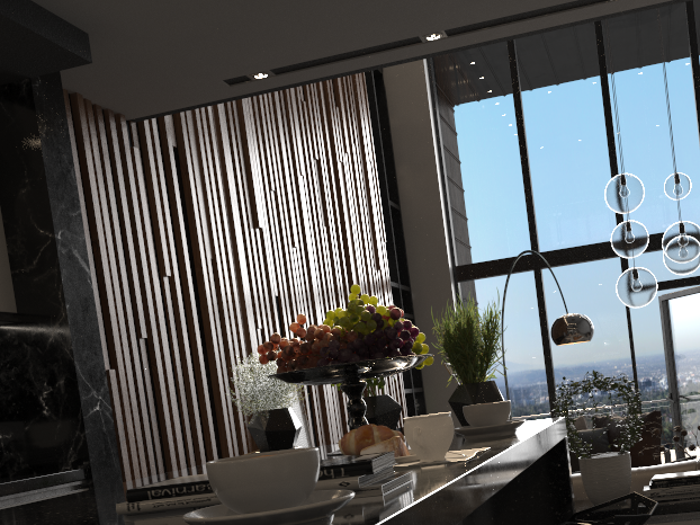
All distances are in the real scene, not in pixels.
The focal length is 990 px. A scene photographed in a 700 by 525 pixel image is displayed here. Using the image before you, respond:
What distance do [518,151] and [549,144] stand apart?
32 centimetres

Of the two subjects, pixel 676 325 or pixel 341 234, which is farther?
pixel 676 325

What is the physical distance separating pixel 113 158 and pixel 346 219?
333 centimetres

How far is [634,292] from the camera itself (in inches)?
227

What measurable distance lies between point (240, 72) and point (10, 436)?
1724 mm

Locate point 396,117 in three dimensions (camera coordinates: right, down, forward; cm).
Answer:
(48, -142, 1044)

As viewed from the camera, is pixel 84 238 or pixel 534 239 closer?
pixel 84 238

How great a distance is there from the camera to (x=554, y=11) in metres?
4.06

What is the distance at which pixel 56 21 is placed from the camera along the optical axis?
3.54m

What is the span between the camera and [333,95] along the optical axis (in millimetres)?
8074

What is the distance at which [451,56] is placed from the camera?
418 inches

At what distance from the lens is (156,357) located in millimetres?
4472

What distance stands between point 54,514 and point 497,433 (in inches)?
35.9

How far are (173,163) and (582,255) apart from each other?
229 inches

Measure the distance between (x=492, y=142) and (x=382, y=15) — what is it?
6663 millimetres

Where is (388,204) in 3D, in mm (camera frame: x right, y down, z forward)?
(381, -542, 9869)

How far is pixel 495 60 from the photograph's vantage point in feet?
34.4

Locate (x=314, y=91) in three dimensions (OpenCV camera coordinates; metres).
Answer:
(-0.24, -1.19, 7.51)

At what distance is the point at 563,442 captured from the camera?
8.11 ft

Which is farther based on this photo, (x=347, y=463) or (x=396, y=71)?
(x=396, y=71)

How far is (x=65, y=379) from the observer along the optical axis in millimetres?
3648

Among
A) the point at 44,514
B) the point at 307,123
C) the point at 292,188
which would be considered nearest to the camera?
the point at 44,514

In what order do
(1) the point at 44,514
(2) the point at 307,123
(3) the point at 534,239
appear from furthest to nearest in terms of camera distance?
(3) the point at 534,239
(2) the point at 307,123
(1) the point at 44,514
